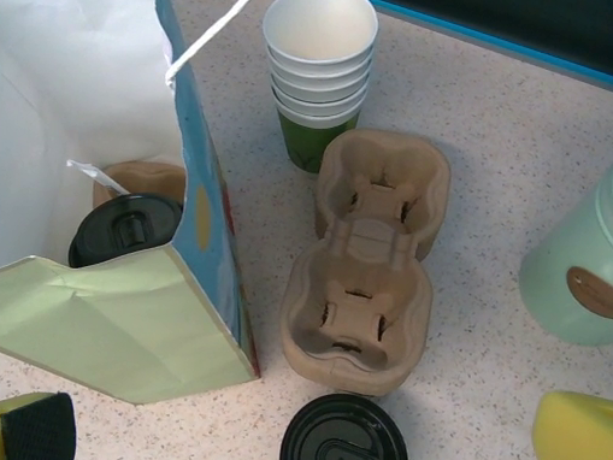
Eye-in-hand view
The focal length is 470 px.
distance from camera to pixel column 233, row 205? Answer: 19.2 inches
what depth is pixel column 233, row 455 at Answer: 14.9 inches
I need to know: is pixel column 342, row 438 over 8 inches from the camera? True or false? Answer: True
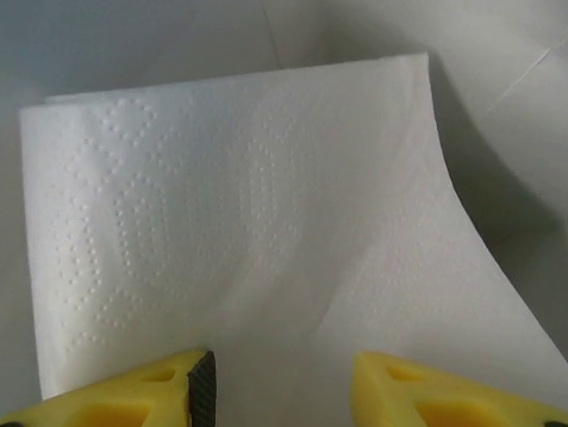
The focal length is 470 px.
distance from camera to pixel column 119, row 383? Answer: 3.0 inches
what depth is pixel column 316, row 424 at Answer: 3.9 inches
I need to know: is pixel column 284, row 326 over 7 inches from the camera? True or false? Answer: False
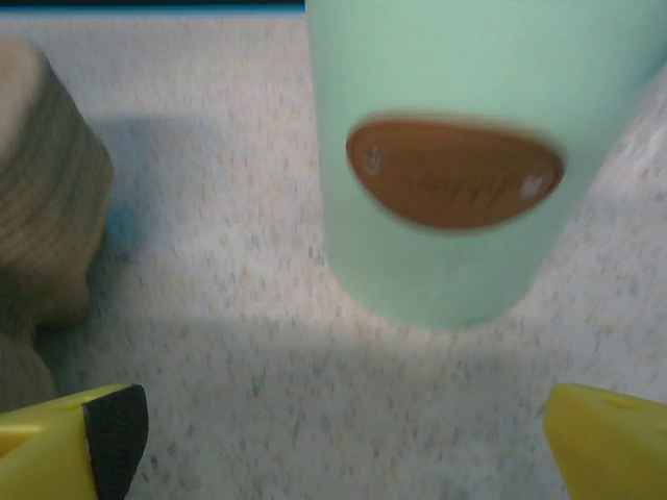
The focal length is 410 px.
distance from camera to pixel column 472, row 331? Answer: 6.9 inches
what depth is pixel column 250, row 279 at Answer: 7.7 inches
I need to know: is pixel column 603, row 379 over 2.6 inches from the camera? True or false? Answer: True
